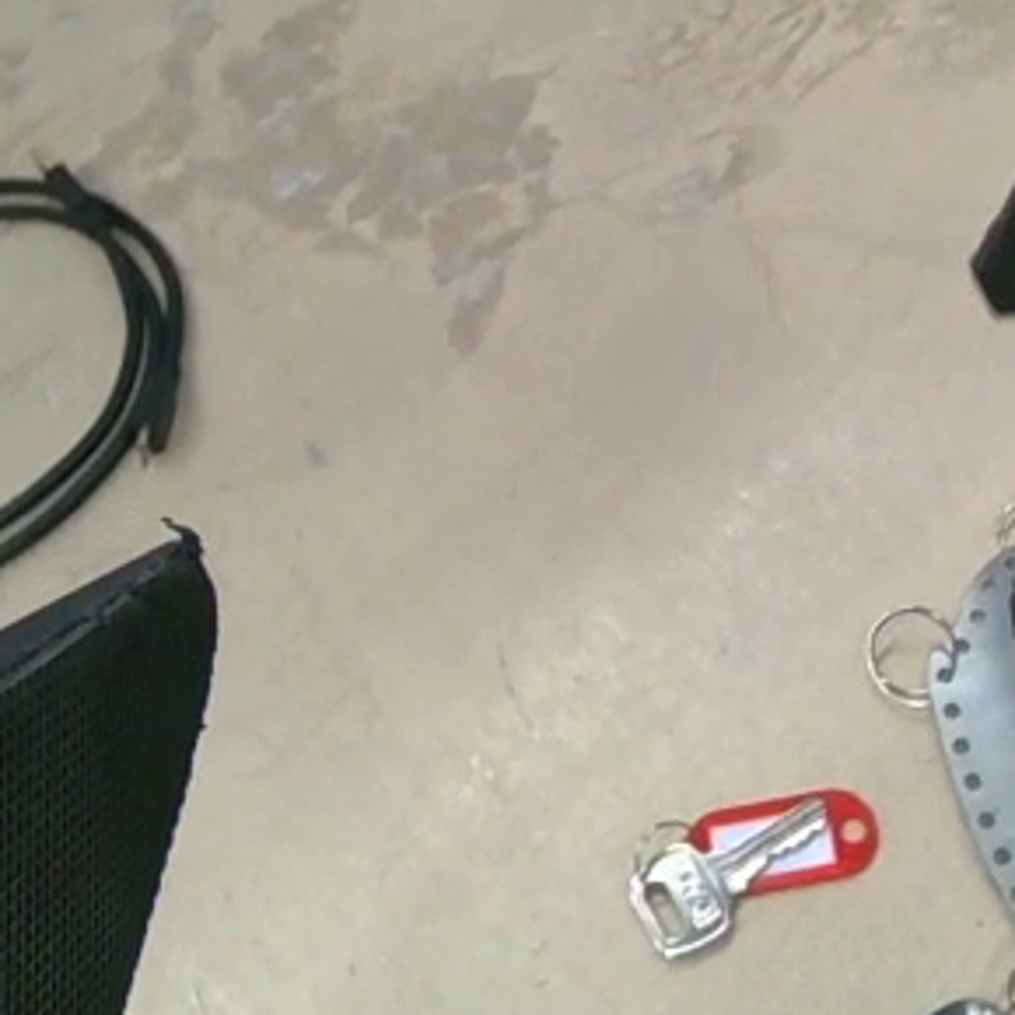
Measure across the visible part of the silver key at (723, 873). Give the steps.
Physical size ≈ 5.2 cm
Edges: (645, 926), (823, 807)
Apparent size = √((823 - 645)² + (926 - 807)²) = 214 px
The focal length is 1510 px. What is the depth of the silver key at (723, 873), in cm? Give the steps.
Distance = focal length · physical size / apparent size = 1510 · 5.2 / 214 = 36.7 cm
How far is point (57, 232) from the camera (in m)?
0.508
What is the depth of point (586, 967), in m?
0.365
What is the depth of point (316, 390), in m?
0.465
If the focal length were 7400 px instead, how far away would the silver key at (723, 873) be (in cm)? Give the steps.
Distance = focal length · physical size / apparent size = 7400 · 5.2 / 214 = 179.8 cm
